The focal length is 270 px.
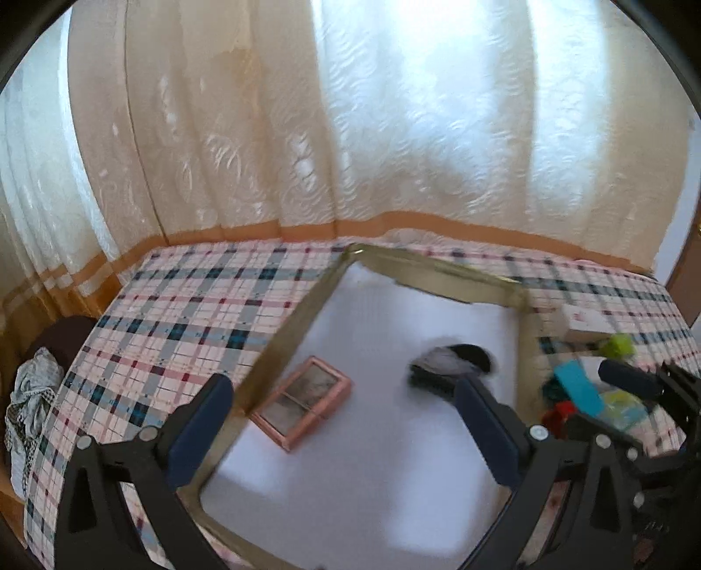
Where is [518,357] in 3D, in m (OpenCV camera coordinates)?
(0.163, 0.053, 0.208)

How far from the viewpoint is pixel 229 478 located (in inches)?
5.77

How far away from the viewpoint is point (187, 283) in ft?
1.083

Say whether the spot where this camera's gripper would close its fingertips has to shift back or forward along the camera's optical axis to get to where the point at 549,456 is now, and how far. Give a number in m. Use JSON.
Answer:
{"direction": "back", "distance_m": 0.081}

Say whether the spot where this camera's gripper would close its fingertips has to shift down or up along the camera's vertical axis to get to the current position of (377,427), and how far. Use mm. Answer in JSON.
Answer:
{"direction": "down", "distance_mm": 60}

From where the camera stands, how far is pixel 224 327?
0.884ft

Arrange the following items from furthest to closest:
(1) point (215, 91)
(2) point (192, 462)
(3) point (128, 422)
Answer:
(1) point (215, 91)
(3) point (128, 422)
(2) point (192, 462)

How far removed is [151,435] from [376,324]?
21.7 centimetres

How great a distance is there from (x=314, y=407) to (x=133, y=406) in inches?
7.60

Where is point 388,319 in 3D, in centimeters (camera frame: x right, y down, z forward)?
(4.5, 1.9, 26.1)

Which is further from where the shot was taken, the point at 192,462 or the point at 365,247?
the point at 365,247

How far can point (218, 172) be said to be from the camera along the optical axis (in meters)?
0.317

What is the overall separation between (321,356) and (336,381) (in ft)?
0.128

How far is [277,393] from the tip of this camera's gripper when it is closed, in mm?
82

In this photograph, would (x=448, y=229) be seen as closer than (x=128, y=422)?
No

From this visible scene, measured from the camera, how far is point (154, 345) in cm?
25.0

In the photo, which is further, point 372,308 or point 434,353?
point 372,308

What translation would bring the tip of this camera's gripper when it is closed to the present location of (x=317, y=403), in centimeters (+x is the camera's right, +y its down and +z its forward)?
(-1.8, 3.9, 5.2)

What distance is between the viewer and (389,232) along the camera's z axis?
38.5 cm

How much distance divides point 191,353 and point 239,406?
0.110 metres

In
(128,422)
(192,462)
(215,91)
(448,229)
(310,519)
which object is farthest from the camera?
(448,229)

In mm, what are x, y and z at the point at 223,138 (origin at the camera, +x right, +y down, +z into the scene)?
(-158, -213, 281)

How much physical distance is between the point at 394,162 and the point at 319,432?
12.64 inches

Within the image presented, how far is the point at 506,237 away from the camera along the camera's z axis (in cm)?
35.2

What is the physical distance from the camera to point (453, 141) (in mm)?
279

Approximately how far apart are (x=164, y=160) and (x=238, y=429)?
1.228 ft

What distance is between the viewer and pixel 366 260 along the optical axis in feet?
0.983
